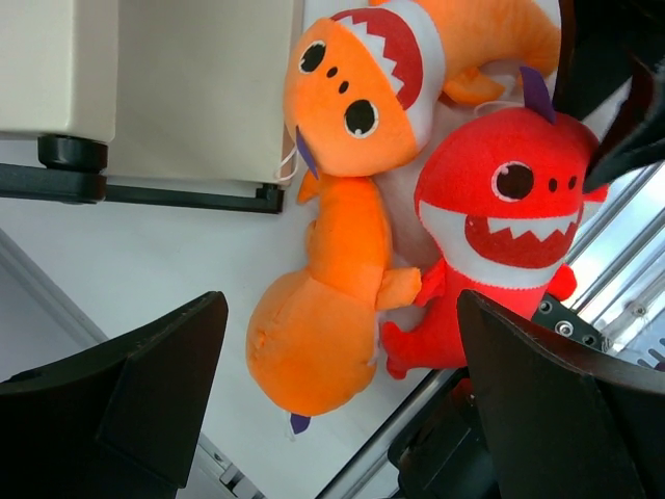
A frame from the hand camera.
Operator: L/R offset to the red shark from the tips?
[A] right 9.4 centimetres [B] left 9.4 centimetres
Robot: [A] right 9.4 centimetres
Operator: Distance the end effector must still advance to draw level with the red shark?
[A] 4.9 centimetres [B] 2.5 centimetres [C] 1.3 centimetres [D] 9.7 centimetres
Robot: [D] 9.7 centimetres
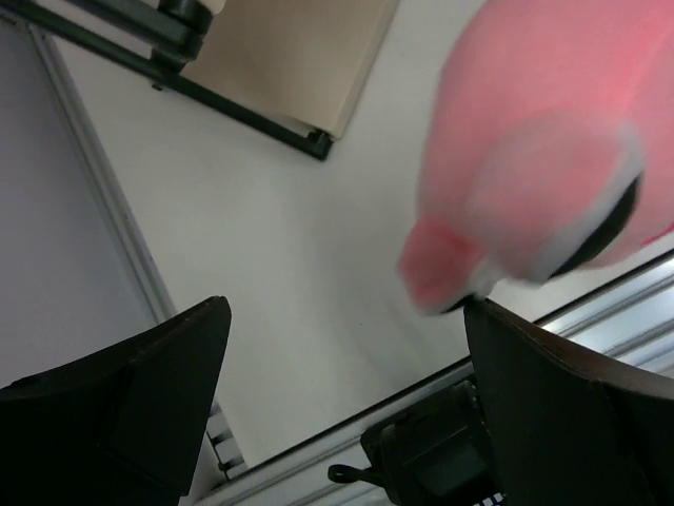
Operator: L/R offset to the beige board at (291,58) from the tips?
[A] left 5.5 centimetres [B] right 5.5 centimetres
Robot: [A] left 5.5 centimetres
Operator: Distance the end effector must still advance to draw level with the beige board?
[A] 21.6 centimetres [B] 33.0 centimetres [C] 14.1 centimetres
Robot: [B] 33.0 centimetres
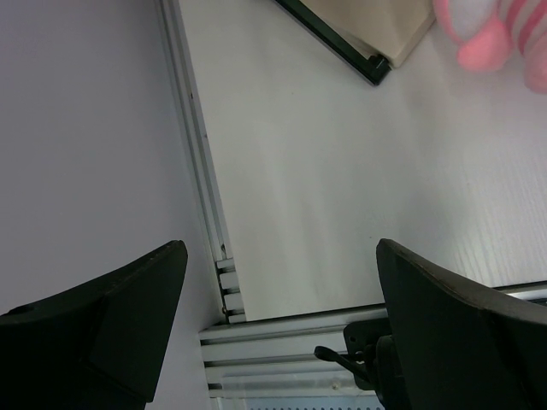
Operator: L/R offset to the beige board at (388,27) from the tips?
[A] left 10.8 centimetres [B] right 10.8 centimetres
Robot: [B] right 10.8 centimetres
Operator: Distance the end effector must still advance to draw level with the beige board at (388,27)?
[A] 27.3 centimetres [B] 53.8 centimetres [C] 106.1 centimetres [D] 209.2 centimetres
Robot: [A] 27.3 centimetres
